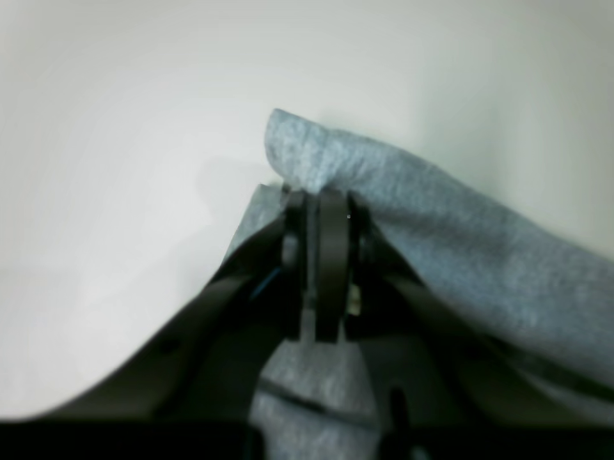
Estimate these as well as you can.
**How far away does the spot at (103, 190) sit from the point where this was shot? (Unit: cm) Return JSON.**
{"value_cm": 16.9}

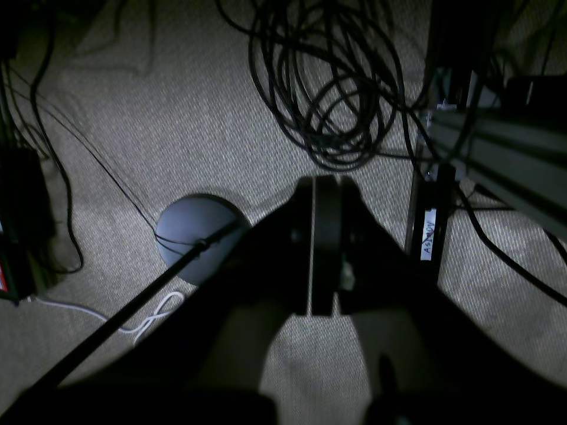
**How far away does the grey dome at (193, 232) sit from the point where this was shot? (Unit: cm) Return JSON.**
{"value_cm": 87.1}

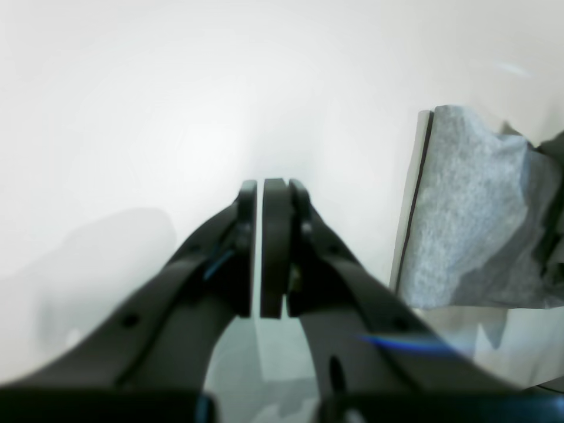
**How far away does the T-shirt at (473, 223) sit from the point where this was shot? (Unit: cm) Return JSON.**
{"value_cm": 24.3}

